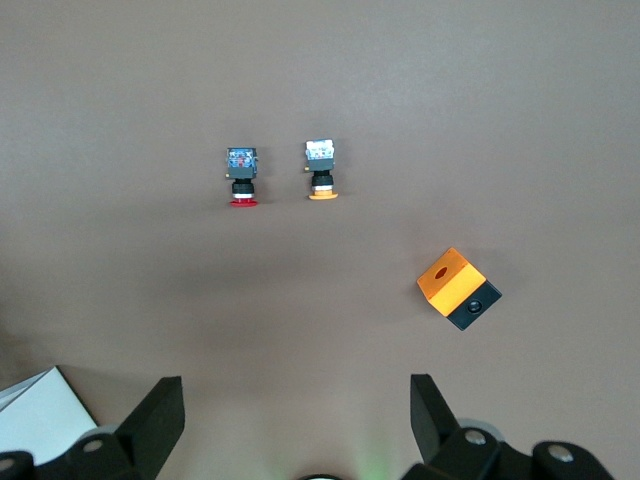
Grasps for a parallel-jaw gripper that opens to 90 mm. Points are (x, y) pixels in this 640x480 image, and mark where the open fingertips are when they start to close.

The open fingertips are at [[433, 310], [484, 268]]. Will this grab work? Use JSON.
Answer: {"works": true}

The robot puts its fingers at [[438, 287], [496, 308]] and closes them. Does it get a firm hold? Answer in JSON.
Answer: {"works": false, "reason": "finger_hits_object"}

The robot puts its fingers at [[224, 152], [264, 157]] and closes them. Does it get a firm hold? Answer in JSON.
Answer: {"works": true}

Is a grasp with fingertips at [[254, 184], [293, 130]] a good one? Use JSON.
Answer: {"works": false, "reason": "finger_hits_object"}

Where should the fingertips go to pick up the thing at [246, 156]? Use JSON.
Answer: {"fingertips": [[224, 175], [264, 176]]}

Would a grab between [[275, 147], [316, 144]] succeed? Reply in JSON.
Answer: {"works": false, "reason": "finger_hits_object"}

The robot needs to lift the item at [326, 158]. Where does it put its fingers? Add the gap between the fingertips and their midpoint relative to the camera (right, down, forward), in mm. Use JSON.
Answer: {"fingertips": [[300, 171], [341, 167]], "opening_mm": 55, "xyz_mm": [-2, -97, 522]}

